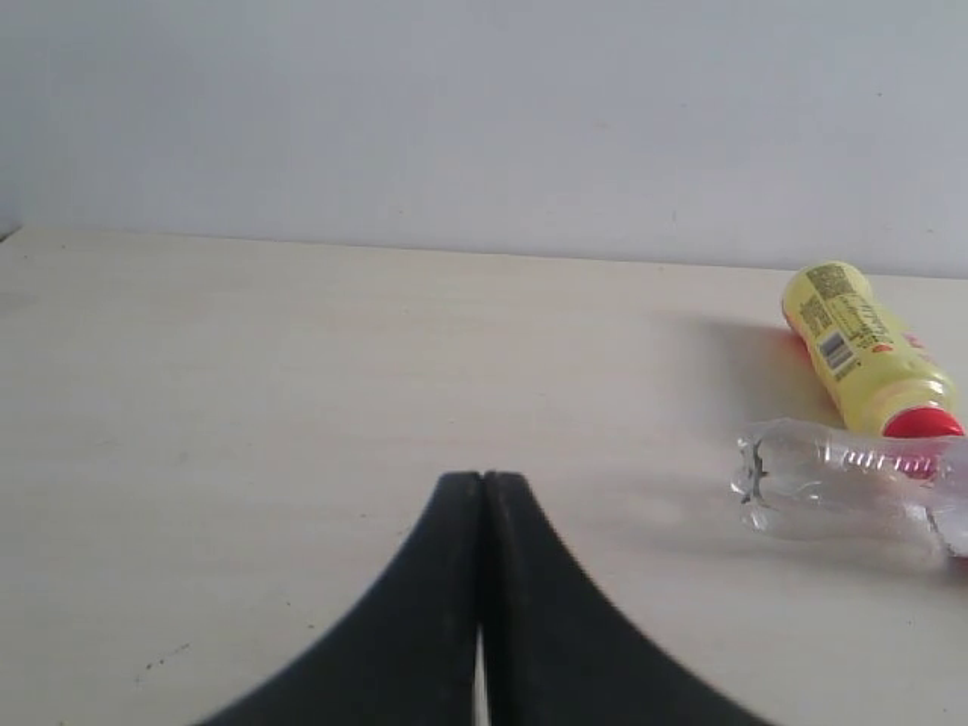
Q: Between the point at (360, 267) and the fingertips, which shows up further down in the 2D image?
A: The fingertips are further down in the 2D image.
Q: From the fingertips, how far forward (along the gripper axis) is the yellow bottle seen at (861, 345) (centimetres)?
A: I'd say 35.1 centimetres.
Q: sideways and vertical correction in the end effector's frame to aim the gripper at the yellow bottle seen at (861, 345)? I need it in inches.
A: Move 9.6 inches right and 4.3 inches down.
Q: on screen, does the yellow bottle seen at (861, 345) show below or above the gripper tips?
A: In the picture, the yellow bottle seen at (861, 345) is above the gripper tips.
